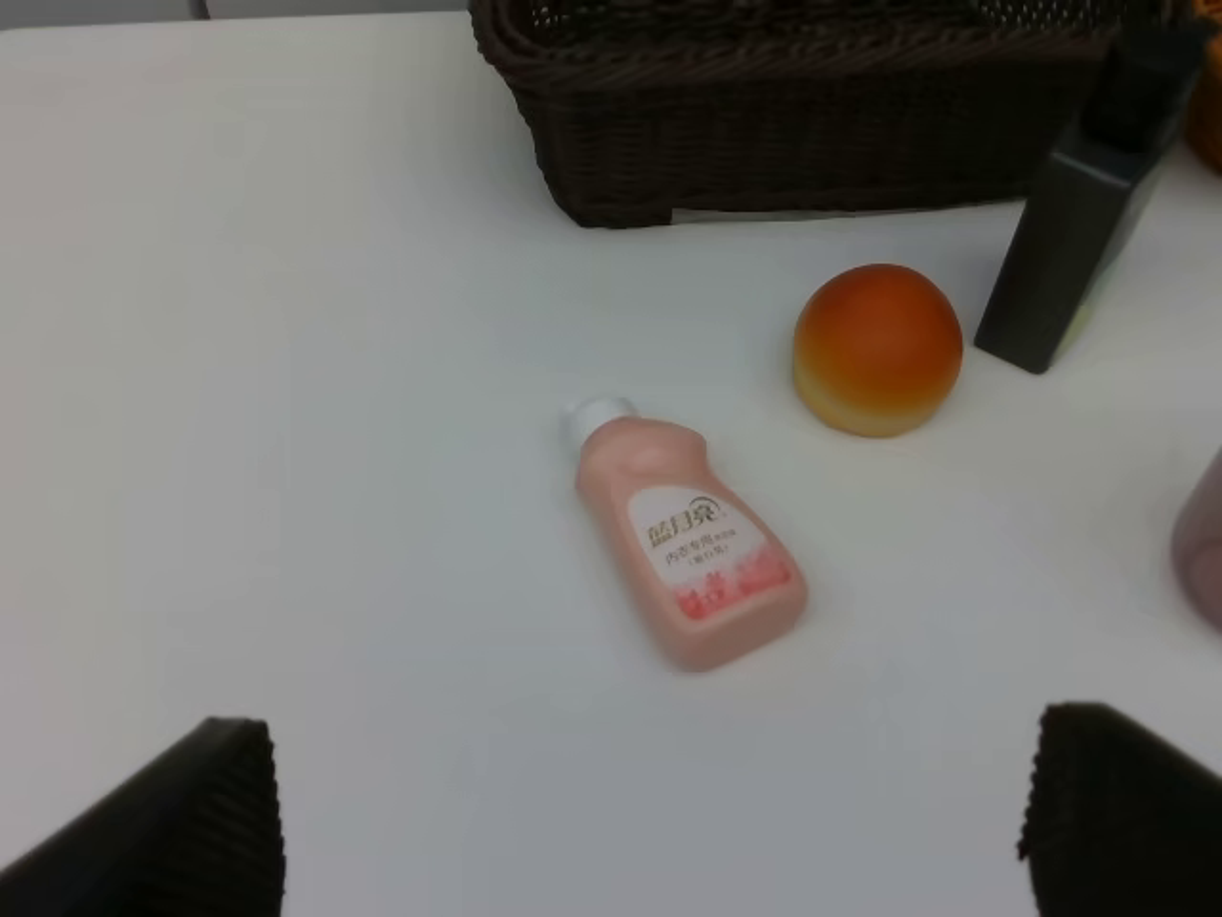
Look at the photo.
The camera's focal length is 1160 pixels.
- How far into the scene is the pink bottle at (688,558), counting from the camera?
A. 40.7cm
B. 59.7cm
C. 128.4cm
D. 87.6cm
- A
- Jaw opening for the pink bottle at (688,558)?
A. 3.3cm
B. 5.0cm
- B
